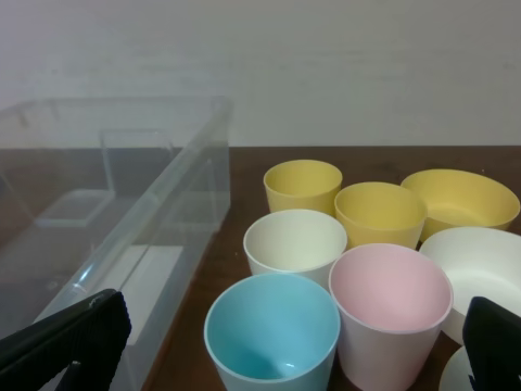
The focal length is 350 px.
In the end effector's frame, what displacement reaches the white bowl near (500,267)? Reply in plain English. The gripper should go 7.6 inches to the right, 4.9 inches down and 7.7 inches forward.
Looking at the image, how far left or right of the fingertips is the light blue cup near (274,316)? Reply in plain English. Around 0.5 inches to the left.
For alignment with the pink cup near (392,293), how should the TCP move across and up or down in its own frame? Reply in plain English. Aligning the claw with the pink cup near (392,293) in the gripper frame takes 2.9 inches to the right and 4.1 inches down.
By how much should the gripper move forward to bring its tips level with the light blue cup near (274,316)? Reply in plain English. 4.5 inches more.
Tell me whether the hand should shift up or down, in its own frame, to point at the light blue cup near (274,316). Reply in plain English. The gripper should go down.
